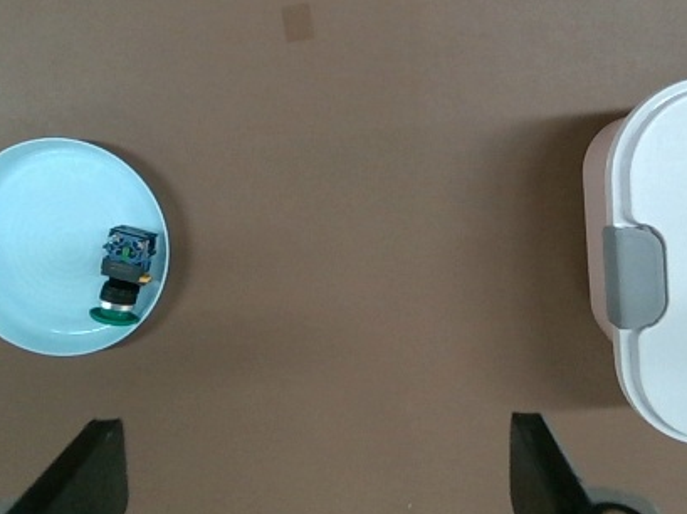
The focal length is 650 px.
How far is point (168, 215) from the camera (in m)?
0.556
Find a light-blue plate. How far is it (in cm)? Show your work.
Location: (39, 209)
Edges: (57, 138), (57, 355)
Size in the image = 355 - 138 = 217 px
Physical size ≈ 18.5 cm
Distance = focal length · physical size / size in the image = 650 · 18.5 / 217 = 55.4 cm
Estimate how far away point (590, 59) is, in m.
0.537
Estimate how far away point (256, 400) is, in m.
0.568
